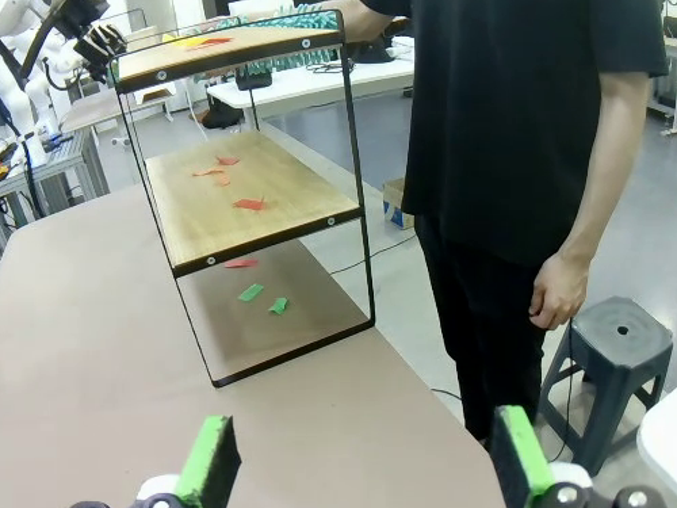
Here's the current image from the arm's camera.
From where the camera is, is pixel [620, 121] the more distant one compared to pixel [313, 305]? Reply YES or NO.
NO.

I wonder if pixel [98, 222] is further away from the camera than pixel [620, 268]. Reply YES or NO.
NO.

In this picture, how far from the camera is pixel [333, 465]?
42.4 cm.

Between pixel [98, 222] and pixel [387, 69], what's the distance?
160.1 cm.

